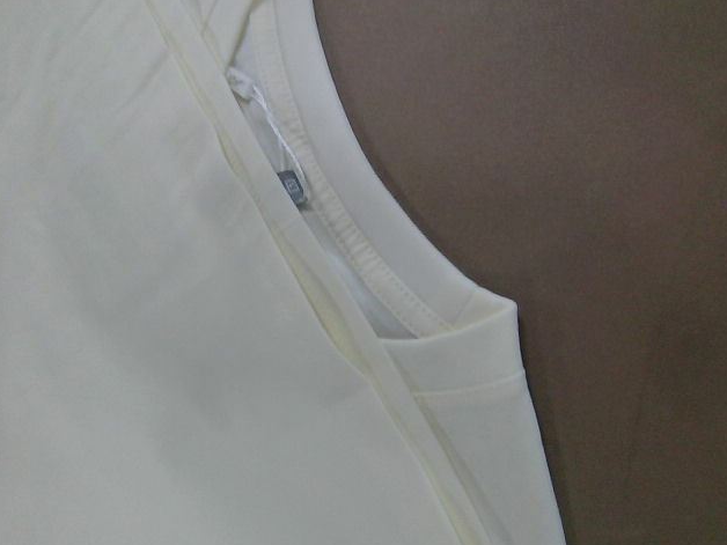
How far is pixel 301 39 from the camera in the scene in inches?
7.63

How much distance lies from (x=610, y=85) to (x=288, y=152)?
10.8 centimetres

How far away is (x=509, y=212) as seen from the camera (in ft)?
0.566

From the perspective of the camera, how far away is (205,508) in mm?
212

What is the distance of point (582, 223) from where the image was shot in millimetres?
165

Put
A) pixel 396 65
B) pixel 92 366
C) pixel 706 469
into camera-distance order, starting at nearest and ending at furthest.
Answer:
pixel 706 469 → pixel 396 65 → pixel 92 366

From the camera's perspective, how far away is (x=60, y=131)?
237 mm

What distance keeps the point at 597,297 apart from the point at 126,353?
0.600 feet

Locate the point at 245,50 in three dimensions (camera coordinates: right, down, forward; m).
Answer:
(-0.044, -0.084, 0.202)

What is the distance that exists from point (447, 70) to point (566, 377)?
10.7cm

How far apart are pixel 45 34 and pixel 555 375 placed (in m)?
0.258

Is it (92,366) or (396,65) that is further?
(92,366)

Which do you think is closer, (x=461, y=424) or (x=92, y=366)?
(x=461, y=424)

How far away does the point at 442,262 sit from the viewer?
0.178m

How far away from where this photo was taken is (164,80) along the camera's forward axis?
0.703 ft

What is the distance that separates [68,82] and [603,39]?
0.216 m

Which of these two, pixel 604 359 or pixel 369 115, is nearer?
pixel 604 359

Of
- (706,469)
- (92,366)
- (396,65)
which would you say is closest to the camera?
(706,469)

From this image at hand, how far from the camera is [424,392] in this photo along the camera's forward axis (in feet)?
0.586

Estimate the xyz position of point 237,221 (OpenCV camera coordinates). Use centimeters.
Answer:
(-4.7, -1.9, 20.2)

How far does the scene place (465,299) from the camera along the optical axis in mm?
175

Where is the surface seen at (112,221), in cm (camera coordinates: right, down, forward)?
(-10.4, -2.1, 22.3)

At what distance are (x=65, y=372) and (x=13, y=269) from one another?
5.5 cm
